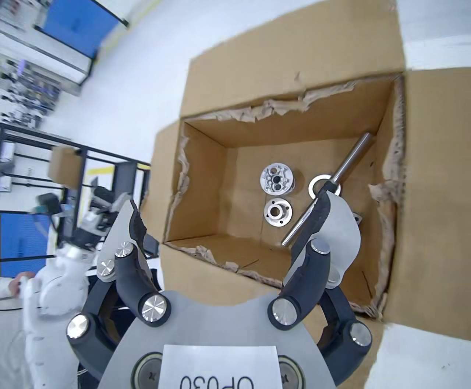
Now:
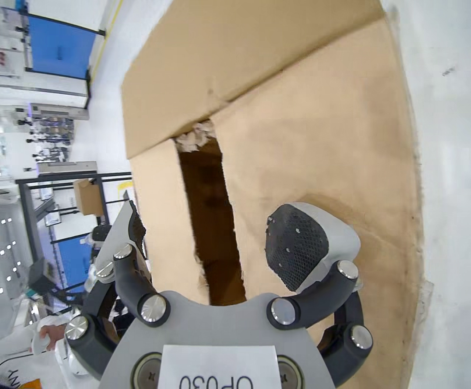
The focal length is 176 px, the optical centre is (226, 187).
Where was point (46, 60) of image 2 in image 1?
[59, 26]
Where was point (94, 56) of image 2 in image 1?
[108, 40]
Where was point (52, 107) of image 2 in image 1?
[46, 72]
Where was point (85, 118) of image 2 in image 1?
[76, 94]
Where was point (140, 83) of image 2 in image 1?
[222, 63]
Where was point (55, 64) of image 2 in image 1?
[66, 33]
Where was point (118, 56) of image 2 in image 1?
[134, 49]
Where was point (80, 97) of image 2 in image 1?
[79, 72]
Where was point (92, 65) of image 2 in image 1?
[103, 47]
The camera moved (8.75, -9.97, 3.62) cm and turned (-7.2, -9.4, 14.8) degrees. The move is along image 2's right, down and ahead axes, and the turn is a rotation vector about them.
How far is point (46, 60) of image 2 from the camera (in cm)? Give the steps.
In image 1: (59, 26)
Lens distortion: too large to triangulate
Depth by eye ≈ 284.8 cm
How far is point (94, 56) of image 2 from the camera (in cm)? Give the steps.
In image 1: (108, 40)
Lens distortion: too large to triangulate
Depth by eye ≈ 303.7 cm
